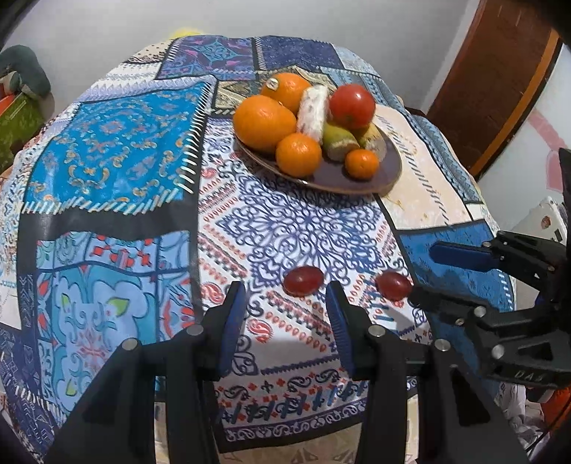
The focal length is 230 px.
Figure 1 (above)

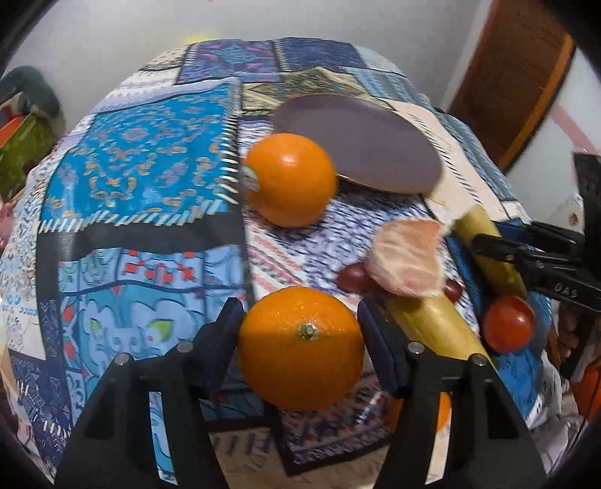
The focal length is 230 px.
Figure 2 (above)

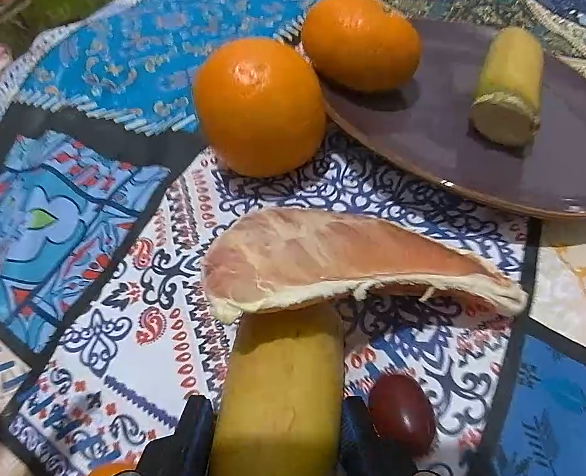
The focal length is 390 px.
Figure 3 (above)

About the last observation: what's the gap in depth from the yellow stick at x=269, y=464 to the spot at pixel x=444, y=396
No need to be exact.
3 cm.
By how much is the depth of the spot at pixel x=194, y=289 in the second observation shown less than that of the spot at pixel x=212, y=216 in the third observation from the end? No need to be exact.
4 cm.
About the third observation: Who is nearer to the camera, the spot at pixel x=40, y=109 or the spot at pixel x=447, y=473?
The spot at pixel x=447, y=473.
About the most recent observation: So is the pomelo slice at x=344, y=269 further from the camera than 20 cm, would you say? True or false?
False.
